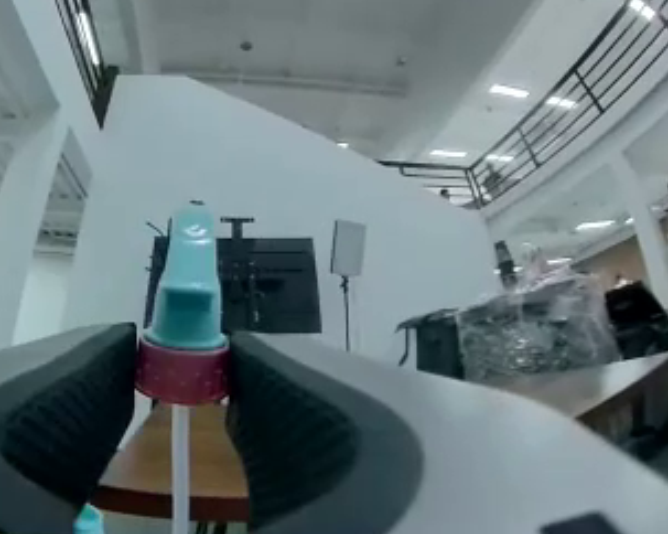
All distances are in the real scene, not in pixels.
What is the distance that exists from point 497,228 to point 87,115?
14.364 ft

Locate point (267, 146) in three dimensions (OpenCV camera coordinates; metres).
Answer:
(-0.513, -0.996, 2.676)

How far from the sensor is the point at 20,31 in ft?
2.813

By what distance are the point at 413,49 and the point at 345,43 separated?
1.080m

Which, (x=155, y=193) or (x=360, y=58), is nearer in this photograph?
(x=155, y=193)

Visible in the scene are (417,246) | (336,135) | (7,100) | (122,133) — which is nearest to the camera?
(7,100)

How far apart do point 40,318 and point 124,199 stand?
2.396m

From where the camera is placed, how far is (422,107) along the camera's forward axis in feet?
17.973

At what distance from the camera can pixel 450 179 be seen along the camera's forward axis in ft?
16.198

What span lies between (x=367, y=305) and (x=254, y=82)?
151.32 inches

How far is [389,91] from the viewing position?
5.236 m

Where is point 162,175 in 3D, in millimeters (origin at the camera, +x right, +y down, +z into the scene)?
(-1294, -672, 2267)

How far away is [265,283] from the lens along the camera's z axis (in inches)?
87.18

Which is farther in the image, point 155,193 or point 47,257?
point 47,257

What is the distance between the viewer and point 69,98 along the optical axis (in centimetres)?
147.4

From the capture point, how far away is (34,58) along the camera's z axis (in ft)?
3.375

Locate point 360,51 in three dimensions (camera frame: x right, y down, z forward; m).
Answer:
(0.597, -3.004, 4.389)

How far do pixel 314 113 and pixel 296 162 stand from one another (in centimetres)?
311.5

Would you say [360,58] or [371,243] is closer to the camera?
[371,243]

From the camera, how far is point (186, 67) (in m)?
3.922

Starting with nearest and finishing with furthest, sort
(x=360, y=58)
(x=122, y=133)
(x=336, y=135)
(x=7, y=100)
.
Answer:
(x=7, y=100)
(x=122, y=133)
(x=360, y=58)
(x=336, y=135)

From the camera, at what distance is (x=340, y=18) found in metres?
3.800

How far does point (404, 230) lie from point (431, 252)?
0.295 metres
